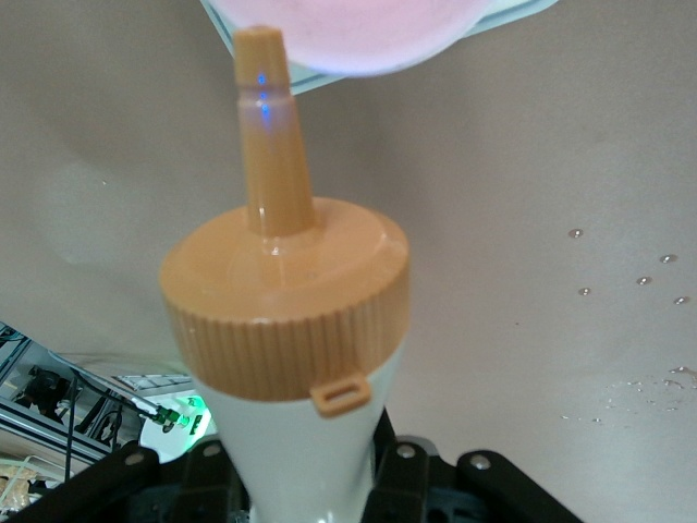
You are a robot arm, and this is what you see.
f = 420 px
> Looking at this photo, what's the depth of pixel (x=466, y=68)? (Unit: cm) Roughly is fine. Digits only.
22
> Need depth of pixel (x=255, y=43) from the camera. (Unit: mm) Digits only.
73
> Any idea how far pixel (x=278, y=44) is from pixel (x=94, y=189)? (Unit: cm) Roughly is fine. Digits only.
31
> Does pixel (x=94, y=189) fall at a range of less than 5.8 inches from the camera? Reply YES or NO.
NO
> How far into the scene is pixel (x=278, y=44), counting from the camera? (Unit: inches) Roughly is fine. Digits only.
3
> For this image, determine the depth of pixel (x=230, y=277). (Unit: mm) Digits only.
78
